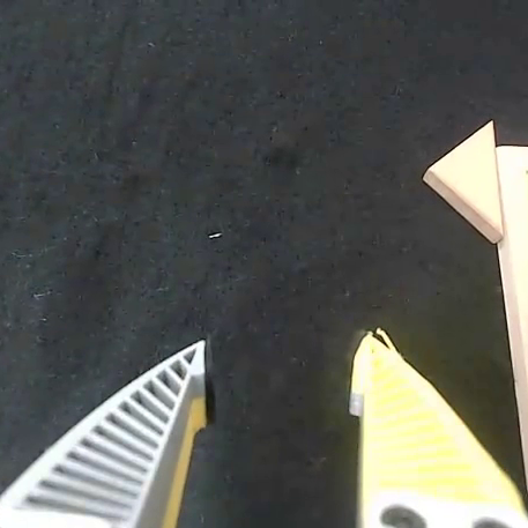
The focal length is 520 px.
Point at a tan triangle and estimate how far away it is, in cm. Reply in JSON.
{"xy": [463, 178], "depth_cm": 19.0}
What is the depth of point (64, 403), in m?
0.168
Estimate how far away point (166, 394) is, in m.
0.109
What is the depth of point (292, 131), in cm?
20.3
